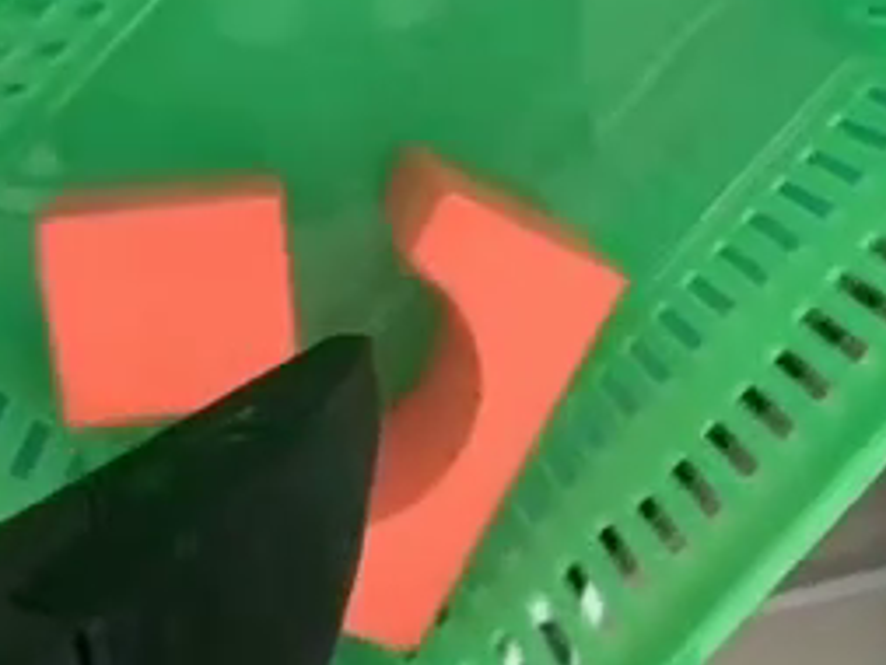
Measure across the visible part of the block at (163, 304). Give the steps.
True size ≈ 2.9 cm
Edge pixels: (48, 317), (292, 290)
Size in the image = √((292 − 48)² + (317 − 290)²) = 245 px
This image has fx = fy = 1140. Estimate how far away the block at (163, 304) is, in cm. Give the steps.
Depth = focal length × true size ÷ size in the image = 1140 × 2.9 ÷ 245 = 13.5 cm
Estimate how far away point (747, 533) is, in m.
0.14
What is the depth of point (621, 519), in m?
0.15
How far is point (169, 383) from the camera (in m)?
0.14
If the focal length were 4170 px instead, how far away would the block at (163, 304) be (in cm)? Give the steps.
Depth = focal length × true size ÷ size in the image = 4170 × 2.9 ÷ 245 = 49.4 cm
